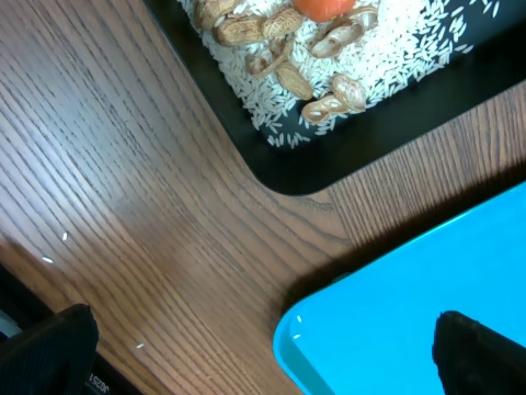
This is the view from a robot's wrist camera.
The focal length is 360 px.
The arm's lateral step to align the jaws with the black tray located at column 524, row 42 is five inches right.
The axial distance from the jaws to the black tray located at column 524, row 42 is five inches.
